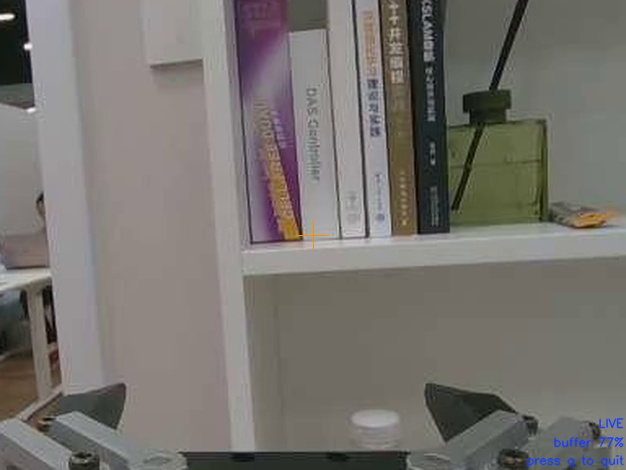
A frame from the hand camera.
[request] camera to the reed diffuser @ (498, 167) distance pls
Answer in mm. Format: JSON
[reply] {"answer_mm": 582}
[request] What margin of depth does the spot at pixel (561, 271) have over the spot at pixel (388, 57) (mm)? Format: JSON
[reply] {"answer_mm": 198}
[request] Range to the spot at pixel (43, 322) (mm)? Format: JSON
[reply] {"answer_mm": 3195}
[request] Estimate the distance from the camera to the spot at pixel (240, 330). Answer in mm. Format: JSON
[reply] {"answer_mm": 481}
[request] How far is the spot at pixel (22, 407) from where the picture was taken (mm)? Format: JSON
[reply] {"answer_mm": 3153}
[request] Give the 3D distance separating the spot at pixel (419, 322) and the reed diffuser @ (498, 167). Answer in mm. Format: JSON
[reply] {"answer_mm": 213}
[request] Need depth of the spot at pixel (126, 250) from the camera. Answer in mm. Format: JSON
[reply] {"answer_mm": 731}
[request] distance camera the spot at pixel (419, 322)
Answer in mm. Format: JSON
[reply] {"answer_mm": 720}
